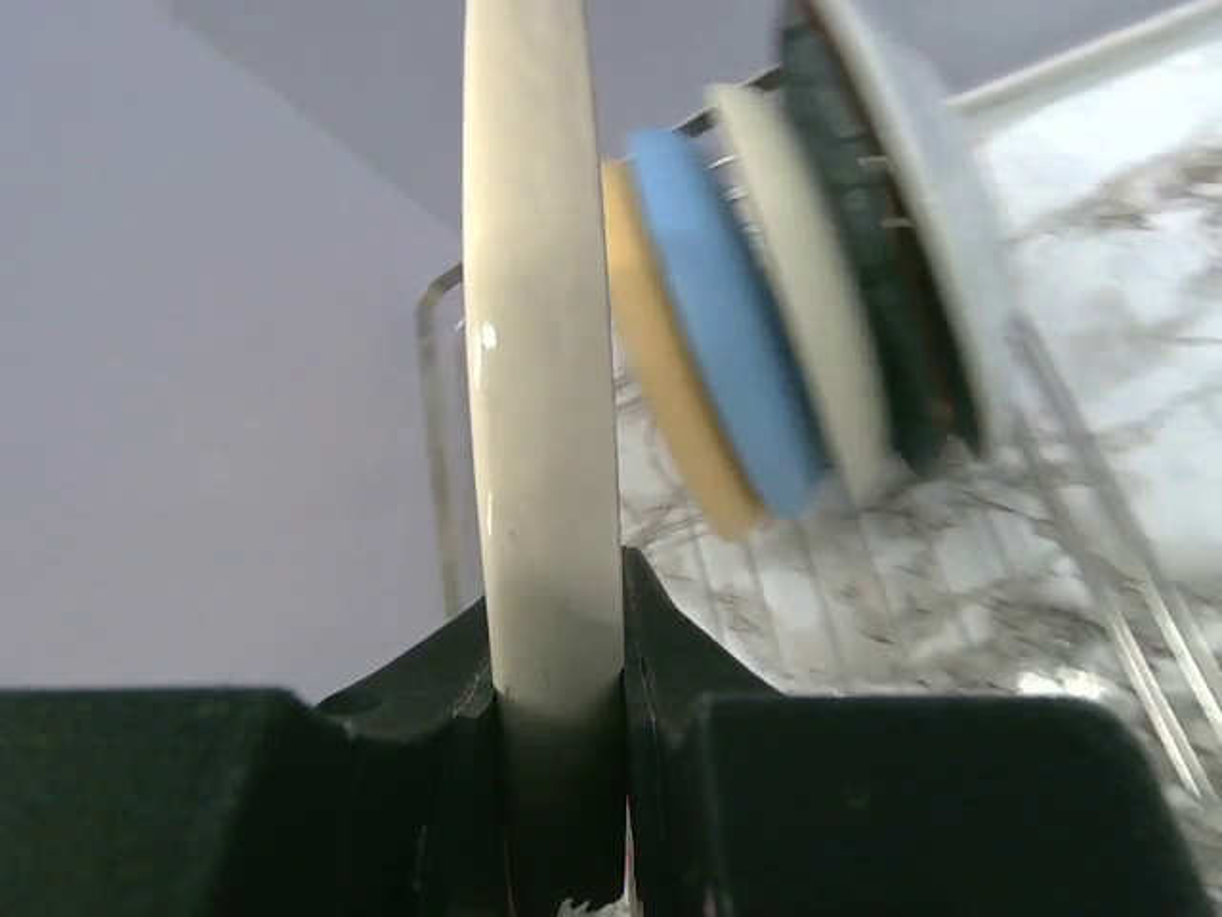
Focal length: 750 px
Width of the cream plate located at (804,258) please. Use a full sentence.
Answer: In reality, the cream plate located at (804,258) is 2.7 cm wide.
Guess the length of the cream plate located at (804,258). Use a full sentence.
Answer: The actual length of the cream plate located at (804,258) is close to 16.6 cm.
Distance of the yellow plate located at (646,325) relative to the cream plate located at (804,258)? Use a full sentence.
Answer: Between the cream plate located at (804,258) and the yellow plate located at (646,325), the distance is 6.1 cm.
